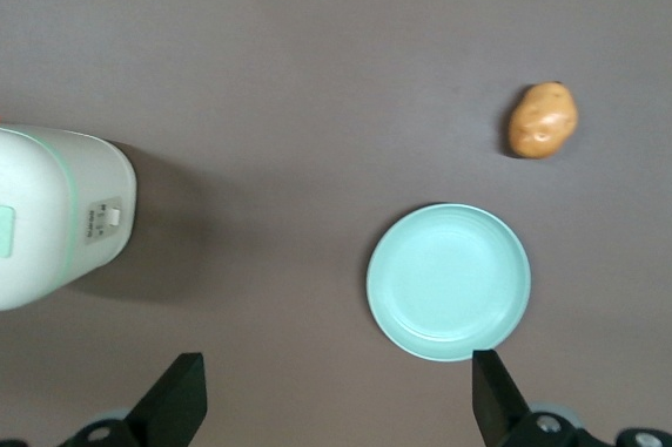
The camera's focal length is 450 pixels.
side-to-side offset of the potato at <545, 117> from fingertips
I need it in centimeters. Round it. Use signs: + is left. -20
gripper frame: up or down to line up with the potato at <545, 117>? up
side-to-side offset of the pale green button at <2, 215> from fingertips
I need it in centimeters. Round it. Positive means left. 29
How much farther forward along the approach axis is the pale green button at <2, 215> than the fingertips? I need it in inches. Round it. 8
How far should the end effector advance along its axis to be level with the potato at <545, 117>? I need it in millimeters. 363
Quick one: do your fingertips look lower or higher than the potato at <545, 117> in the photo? lower
